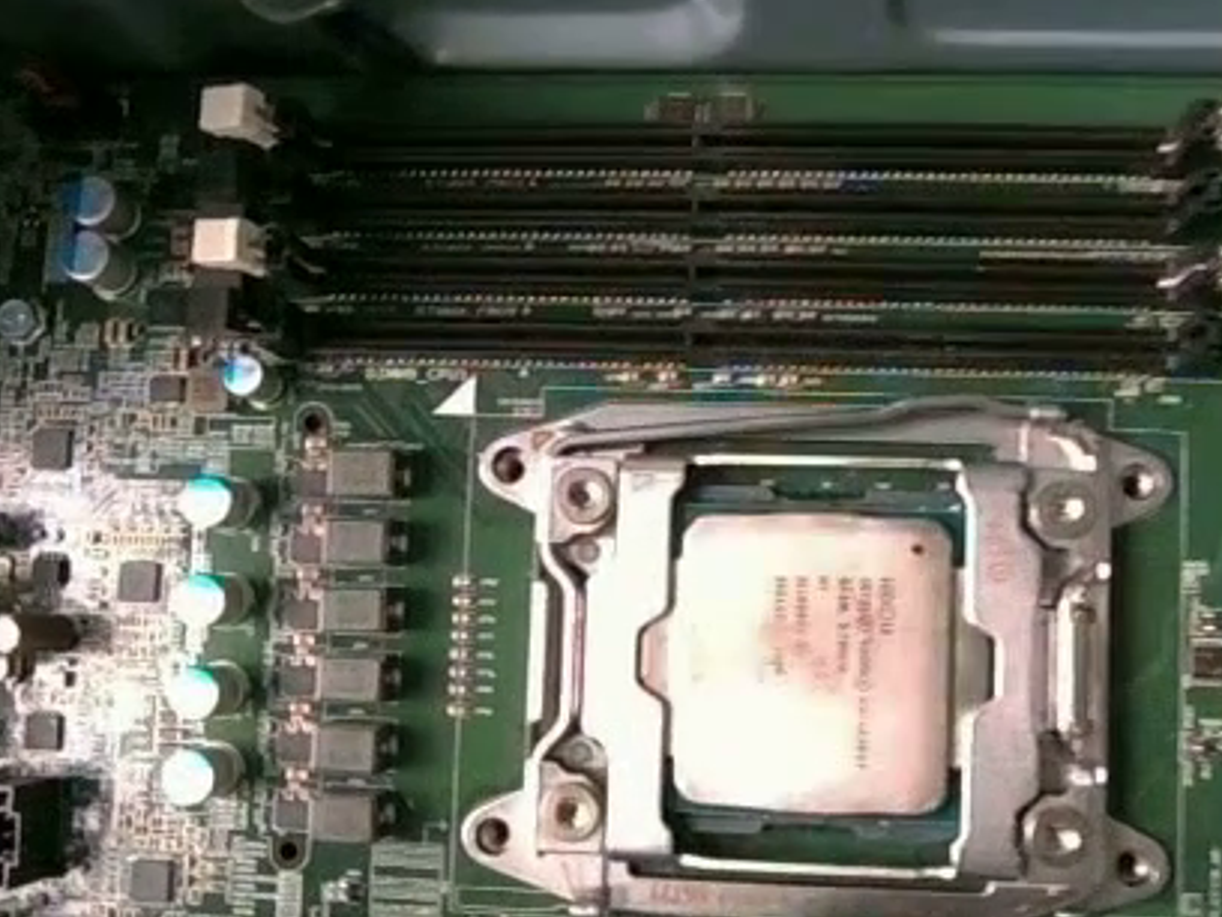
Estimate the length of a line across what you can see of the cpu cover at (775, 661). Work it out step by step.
Physical size ≈ 8.3 cm
Edges: (531, 658), (1106, 667)
Apparent size = sqrt((1106 - 531)^2 + (667 - 658)^2) = 575 px
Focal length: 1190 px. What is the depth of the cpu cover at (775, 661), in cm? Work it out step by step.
Depth = focal length * physical size / apparent size = 1190 * 8.3 / 575 = 17.2 cm
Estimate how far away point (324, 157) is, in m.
0.185
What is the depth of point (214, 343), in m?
0.188
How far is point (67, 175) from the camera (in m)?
0.192
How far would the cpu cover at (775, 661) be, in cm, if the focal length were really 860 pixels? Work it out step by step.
Depth = focal length * physical size / apparent size = 860 * 8.3 / 575 = 12.4 cm
